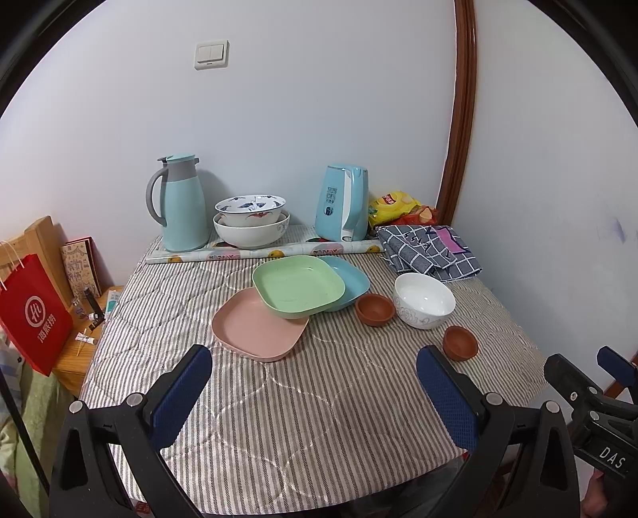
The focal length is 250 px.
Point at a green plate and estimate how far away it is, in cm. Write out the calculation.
Position in the image: (298, 286)
Opposite edges: (260, 295), (339, 275)
Span in pixels = sqrt((339 - 260)^2 + (295 - 275)^2) = 81 px
Actual span ≈ 14.2 cm
Distance from the camera = focal length * actual span / span in pixels = 250 * 14.2 / 81 = 43.8 cm
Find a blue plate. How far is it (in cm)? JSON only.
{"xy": [357, 283], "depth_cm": 49.5}
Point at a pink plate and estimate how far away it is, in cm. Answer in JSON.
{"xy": [247, 328], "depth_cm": 38.8}
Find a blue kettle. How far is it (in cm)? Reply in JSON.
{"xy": [182, 205], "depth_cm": 50.7}
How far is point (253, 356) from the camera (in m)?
0.33
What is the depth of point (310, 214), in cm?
75.0
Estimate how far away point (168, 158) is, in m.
0.45
